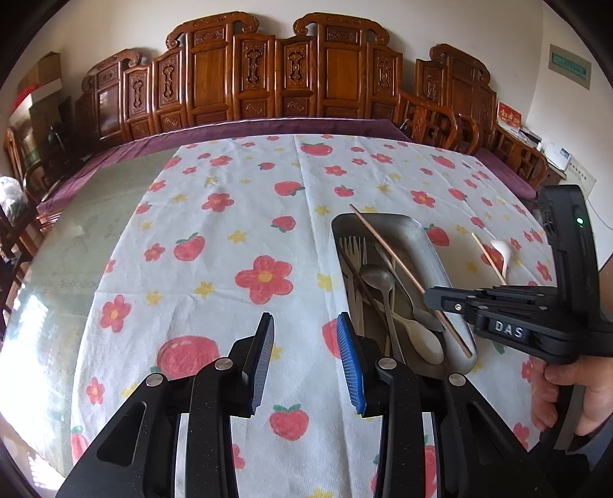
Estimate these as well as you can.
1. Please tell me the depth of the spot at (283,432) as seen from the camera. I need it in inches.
6.8 in
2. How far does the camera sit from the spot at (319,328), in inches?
9.6 in
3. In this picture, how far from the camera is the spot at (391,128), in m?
1.028 m
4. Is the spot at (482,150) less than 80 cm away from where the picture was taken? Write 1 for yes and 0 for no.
0
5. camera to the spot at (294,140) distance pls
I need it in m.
0.565 m
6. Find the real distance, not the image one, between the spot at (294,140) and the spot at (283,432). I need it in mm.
614 mm
